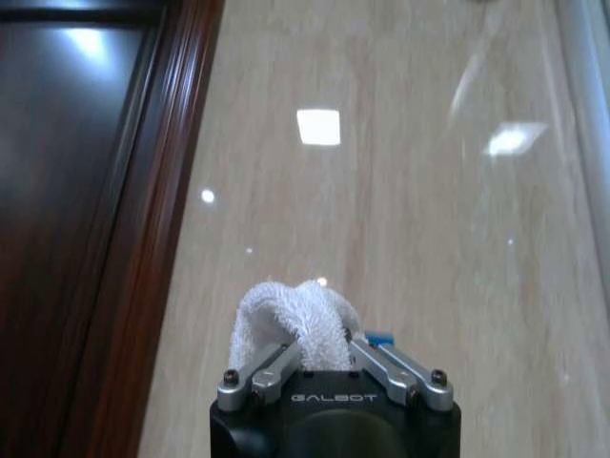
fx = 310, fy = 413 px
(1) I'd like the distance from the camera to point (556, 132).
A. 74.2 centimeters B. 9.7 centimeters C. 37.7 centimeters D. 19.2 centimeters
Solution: C
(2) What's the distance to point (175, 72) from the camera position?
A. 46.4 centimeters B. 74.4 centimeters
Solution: A
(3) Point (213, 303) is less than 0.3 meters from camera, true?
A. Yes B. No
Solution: B
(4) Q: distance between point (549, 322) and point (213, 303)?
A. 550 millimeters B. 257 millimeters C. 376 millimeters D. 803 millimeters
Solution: C
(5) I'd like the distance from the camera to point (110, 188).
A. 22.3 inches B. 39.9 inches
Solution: A
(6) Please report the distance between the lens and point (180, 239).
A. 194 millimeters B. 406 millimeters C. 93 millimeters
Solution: B
